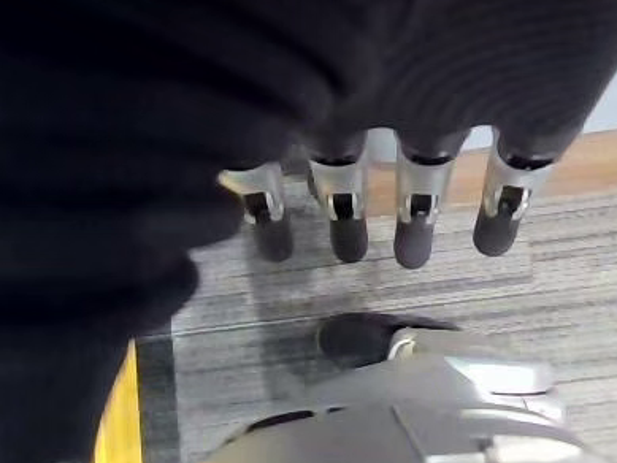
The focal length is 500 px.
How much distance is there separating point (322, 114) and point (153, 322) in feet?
0.132

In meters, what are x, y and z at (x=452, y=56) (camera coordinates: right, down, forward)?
(0.022, -0.027, 0.079)

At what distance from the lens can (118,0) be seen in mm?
54

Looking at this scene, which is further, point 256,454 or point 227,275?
point 227,275

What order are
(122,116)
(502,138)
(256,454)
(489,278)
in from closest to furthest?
(122,116), (256,454), (502,138), (489,278)

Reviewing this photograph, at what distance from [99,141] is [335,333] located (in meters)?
0.537

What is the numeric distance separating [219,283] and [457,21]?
56.1cm

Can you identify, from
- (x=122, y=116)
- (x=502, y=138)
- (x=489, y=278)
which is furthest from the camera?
(x=489, y=278)

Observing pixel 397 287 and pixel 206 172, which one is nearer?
pixel 206 172

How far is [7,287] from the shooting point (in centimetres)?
5.5

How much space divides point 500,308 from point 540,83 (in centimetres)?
50.9

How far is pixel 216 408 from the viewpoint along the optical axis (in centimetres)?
58.8

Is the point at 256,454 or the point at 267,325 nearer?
the point at 256,454

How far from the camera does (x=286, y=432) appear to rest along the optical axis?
0.083 metres

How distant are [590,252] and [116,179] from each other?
0.592m

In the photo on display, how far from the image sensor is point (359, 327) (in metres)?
0.572

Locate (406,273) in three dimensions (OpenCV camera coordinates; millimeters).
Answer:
(116, 49, 577)

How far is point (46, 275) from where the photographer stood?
56 millimetres

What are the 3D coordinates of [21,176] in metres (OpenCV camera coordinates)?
(-0.029, -0.005, 0.055)

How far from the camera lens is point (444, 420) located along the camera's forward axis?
0.086m

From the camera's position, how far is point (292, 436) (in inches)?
3.20

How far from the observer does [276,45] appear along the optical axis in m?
0.065
